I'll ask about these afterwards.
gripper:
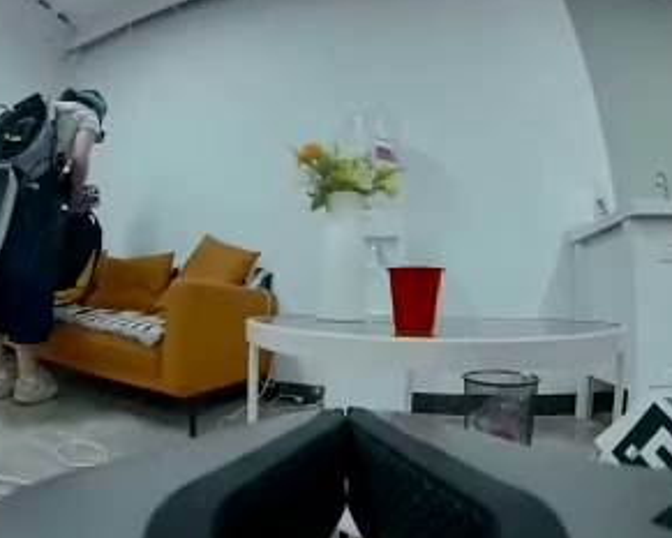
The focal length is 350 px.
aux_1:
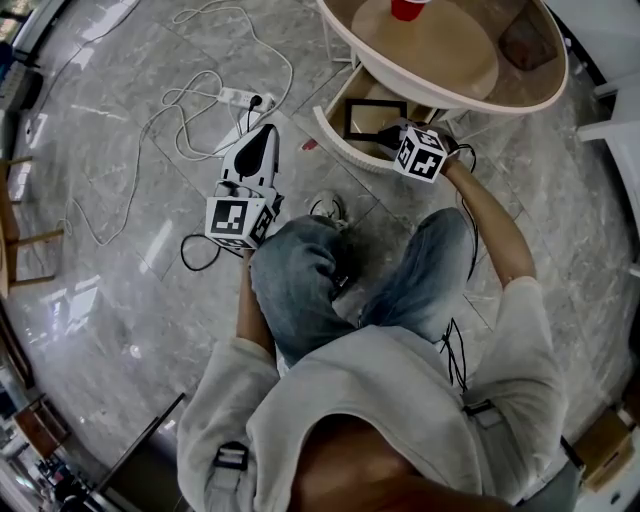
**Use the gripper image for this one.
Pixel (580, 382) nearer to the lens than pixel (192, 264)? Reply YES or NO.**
YES.

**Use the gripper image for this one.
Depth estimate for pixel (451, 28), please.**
1.63 m.

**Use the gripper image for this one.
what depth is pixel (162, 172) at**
2.06 m.

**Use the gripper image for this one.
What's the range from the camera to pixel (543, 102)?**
1.46 m.

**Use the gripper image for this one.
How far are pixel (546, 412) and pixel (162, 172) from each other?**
2.50 m.

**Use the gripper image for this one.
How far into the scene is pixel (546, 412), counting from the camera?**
1.36 m.

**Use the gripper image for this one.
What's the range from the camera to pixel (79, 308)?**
1.48 m.

